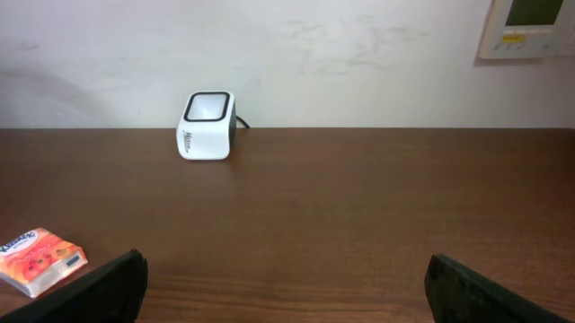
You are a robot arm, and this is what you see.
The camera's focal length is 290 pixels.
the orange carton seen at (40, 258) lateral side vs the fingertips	left
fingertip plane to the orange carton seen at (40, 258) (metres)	0.146
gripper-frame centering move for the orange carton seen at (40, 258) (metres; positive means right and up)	[-0.243, -0.137]
